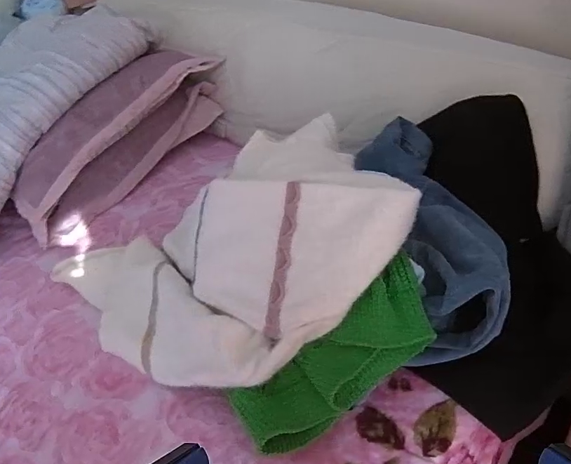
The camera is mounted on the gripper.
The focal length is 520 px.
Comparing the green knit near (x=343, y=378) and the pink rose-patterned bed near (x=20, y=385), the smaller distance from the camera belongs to the green knit.
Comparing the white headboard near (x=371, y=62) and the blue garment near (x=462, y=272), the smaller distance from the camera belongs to the blue garment.
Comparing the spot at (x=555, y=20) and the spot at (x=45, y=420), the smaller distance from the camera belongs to the spot at (x=45, y=420).
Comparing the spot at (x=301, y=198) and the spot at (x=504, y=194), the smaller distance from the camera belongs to the spot at (x=301, y=198).
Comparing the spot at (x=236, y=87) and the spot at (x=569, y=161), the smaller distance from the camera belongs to the spot at (x=569, y=161).
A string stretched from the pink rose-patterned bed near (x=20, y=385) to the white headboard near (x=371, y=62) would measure 71.0 centimeters.
